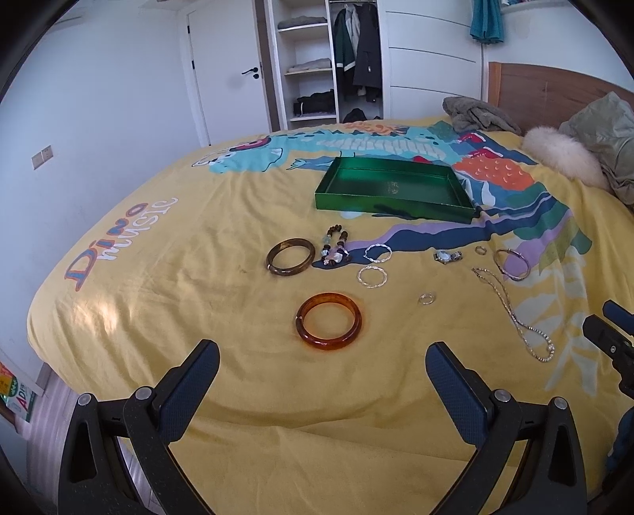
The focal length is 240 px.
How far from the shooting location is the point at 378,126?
40.37 inches

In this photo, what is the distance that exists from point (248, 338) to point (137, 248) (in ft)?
1.246

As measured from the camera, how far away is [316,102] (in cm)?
152.4

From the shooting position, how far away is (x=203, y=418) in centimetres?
19.2

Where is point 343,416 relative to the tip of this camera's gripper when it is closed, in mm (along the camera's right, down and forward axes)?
(21, 106, 73)

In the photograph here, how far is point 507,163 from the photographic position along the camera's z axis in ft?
1.635

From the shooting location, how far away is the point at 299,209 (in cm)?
46.2

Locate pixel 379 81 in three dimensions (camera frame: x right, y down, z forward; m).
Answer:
(0.383, -1.277, 1.261)

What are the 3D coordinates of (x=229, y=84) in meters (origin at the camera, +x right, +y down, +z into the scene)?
(-0.862, -1.713, 1.649)

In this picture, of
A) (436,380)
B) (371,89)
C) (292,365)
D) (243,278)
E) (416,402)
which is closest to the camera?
(436,380)

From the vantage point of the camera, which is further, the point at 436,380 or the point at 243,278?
the point at 243,278

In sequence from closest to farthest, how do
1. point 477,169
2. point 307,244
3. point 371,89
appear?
1. point 307,244
2. point 477,169
3. point 371,89

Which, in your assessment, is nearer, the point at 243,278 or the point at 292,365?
the point at 292,365

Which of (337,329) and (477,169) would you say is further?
(477,169)

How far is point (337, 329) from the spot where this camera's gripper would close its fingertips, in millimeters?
148

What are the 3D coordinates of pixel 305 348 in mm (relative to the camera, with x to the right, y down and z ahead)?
(-18, 86, 259)

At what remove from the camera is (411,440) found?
170mm

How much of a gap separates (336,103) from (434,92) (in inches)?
27.96

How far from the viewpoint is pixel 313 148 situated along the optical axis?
2.504ft

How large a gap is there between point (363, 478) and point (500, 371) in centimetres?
18.3

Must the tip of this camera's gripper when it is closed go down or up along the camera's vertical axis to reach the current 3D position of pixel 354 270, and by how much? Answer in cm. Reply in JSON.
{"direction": "up", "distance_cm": 3.4}

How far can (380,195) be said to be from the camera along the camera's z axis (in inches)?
18.92

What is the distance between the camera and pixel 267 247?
39.4 centimetres

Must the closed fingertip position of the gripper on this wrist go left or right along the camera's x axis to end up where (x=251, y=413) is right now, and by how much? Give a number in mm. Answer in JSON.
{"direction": "left", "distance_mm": 71}

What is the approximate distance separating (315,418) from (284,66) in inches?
77.57

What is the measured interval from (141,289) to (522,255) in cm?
64.4

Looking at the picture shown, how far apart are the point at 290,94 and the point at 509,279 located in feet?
6.201
